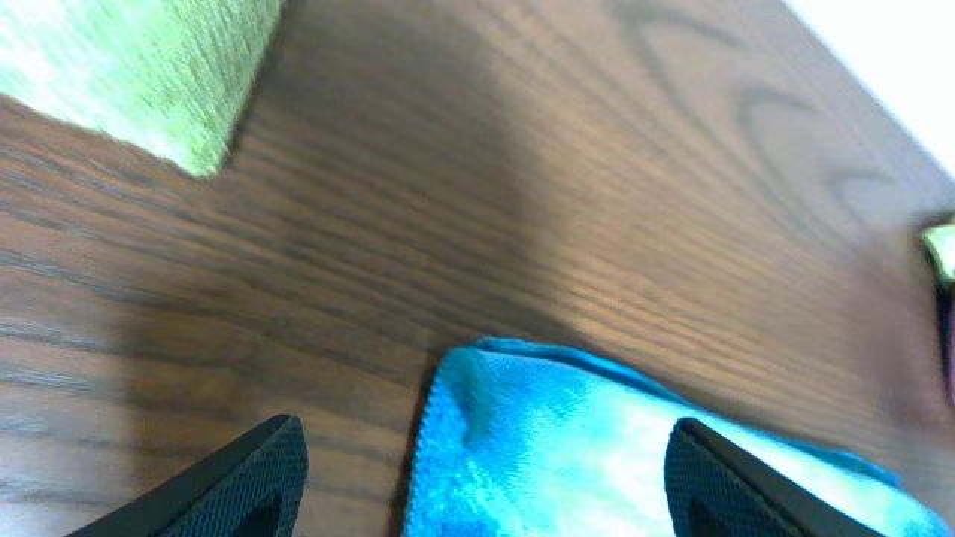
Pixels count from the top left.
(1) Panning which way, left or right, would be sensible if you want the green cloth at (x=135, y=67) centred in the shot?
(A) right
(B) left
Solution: (B)
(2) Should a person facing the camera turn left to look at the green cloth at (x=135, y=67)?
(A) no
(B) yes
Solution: (A)
